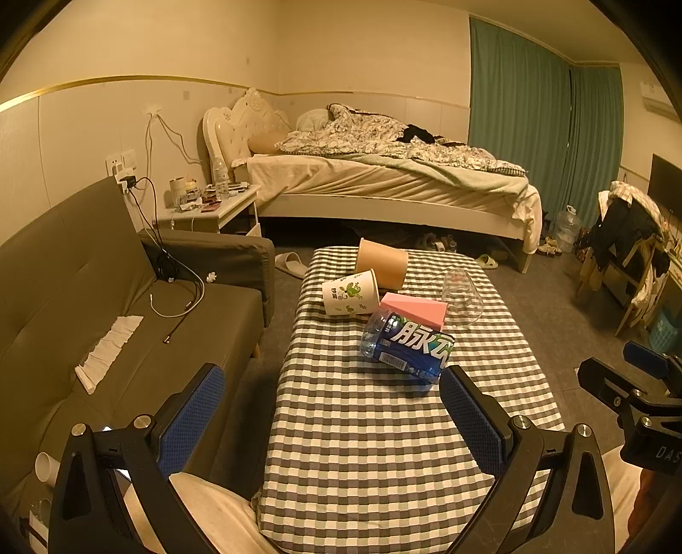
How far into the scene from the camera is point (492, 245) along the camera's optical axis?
166.5cm

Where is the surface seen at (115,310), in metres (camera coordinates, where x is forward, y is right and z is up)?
(0.659, -0.722, -0.055)

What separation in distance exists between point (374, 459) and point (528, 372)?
0.272m

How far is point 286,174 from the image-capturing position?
4.467 ft

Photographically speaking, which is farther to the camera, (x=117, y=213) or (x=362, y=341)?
(x=117, y=213)

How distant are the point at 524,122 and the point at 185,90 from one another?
328.9 cm

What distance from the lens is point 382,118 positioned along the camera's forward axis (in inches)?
65.53

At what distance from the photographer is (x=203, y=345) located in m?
0.622

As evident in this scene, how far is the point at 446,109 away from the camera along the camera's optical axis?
6.816ft

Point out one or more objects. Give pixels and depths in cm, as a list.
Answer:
- desk (384, 448): 24.5 cm

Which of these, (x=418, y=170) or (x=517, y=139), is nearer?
(x=418, y=170)

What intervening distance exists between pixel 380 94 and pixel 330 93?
20.29 inches

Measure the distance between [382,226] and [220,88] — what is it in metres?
1.471

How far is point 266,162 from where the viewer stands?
1347mm

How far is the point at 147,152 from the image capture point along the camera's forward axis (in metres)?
0.824

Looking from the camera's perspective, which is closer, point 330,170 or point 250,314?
point 250,314

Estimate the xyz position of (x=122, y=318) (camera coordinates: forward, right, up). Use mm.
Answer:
(667, -690, -82)

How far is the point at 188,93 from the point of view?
95.2cm
